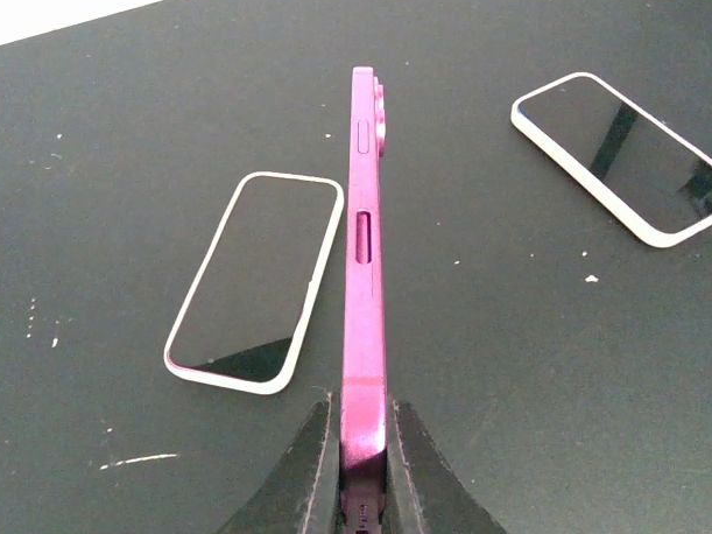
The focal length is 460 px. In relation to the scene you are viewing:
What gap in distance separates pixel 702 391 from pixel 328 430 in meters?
0.24

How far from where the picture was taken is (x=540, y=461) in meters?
0.22

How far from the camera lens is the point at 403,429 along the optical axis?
78 millimetres

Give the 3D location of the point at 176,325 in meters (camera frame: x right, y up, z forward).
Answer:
(-0.105, -0.035, 0.268)

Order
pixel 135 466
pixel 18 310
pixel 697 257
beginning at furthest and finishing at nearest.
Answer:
1. pixel 18 310
2. pixel 697 257
3. pixel 135 466

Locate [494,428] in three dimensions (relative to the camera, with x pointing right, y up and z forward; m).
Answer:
(0.071, -0.082, 0.232)

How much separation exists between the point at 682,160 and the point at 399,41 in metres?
0.25

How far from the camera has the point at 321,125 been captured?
0.36 metres

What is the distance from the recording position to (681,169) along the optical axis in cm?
29.3

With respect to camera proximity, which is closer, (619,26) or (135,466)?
(135,466)

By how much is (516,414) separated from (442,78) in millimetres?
276

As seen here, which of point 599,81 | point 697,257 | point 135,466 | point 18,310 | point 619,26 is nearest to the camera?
point 135,466

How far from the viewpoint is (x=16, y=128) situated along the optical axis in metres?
0.41

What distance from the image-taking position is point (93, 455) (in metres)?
0.25

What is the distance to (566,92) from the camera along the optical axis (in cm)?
34.2

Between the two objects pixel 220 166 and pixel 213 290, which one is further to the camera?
pixel 220 166

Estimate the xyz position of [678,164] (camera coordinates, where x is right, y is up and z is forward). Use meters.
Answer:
(0.212, 0.067, 0.295)

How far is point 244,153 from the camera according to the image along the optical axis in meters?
0.36

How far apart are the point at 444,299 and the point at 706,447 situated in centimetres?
14.6

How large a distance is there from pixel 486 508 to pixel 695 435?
0.11 m

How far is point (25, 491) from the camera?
9.44 inches

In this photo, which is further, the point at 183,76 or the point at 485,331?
the point at 183,76

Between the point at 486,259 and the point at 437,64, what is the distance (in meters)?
0.20
